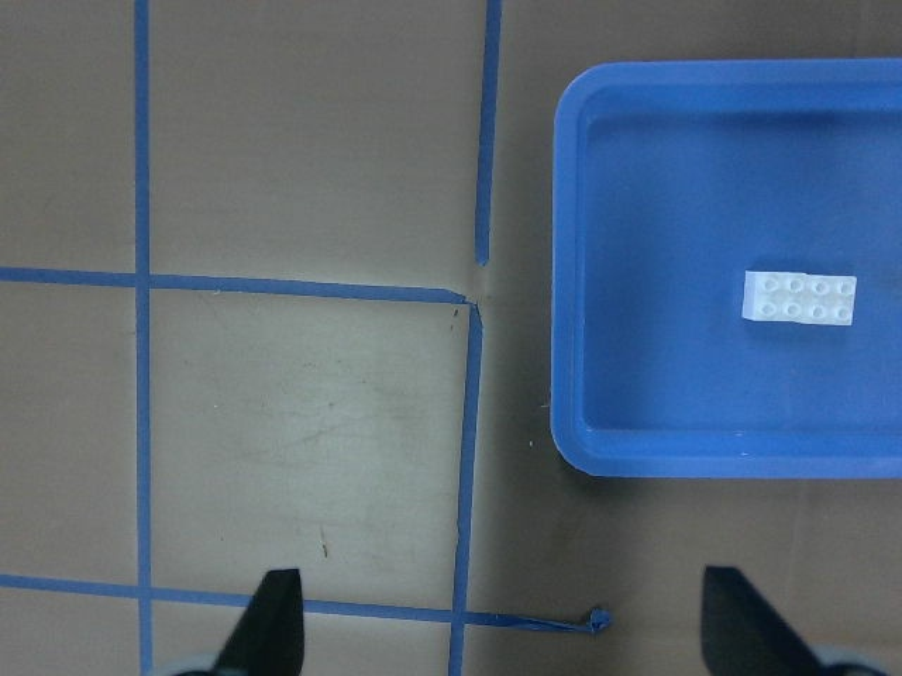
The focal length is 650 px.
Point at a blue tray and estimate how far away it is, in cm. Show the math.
Location: (702, 172)
Endpoints: (727, 62), (727, 476)
Size in the image = 476 - 62 = 414 px
True size ≈ 26.6 cm
Depth = focal length · true size / size in the image = 650 · 26.6 / 414 = 41.8 cm
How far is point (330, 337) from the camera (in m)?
0.47
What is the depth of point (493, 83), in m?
0.44
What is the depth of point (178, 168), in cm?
45.9
